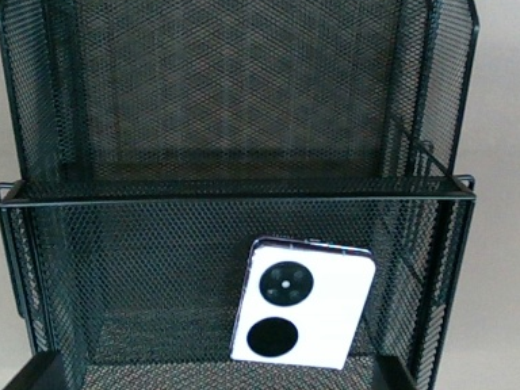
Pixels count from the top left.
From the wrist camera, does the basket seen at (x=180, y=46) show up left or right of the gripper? Left.
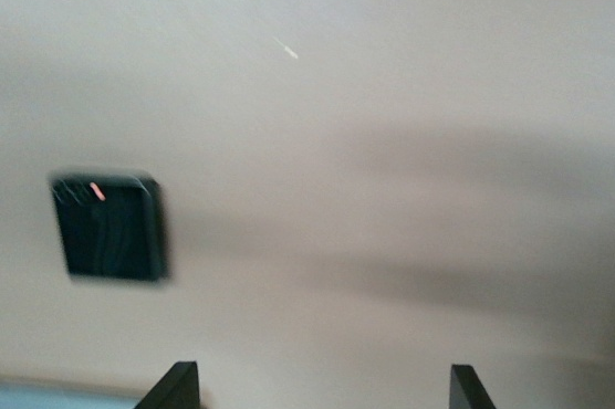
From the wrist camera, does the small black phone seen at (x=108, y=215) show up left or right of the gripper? Left.
